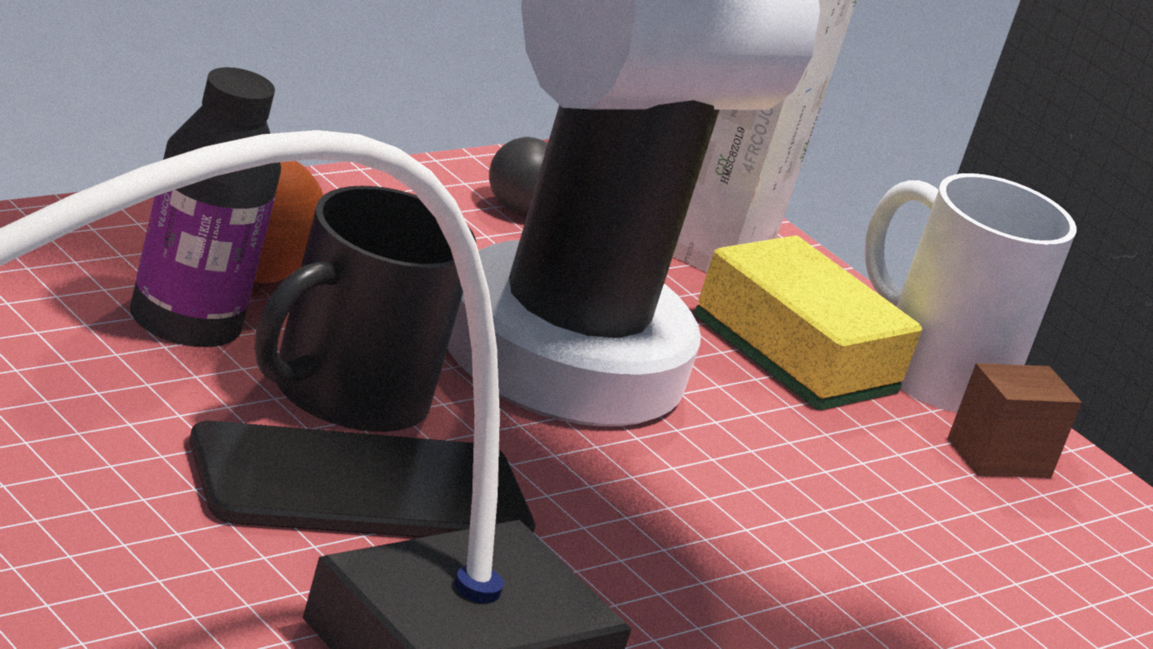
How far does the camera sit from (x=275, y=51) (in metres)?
3.88

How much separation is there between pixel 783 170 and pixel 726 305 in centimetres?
10.5

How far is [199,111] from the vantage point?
4.269 ft

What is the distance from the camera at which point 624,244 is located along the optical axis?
134.4 cm

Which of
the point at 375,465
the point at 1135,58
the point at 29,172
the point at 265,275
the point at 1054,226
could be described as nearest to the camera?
the point at 375,465

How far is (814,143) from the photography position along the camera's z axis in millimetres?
4096

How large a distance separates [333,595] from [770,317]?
1.228 ft

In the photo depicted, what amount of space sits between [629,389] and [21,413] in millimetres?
281

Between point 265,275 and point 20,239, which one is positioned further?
point 265,275

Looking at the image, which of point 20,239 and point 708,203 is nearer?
point 20,239

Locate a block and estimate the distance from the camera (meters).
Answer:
[1014, 420], 1.412 meters

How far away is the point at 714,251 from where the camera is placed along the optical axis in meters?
1.47

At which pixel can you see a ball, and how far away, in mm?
(516, 172), 1516 mm

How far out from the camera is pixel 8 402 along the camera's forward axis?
1.25 meters

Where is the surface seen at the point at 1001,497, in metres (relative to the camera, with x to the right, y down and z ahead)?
(0.202, 0.082, 1.410)

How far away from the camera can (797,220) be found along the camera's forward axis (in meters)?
3.86

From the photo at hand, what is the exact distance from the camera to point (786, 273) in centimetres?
146.9

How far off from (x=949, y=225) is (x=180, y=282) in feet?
1.25

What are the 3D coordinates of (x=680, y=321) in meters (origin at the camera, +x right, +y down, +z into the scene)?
(0.049, -0.001, 1.402)
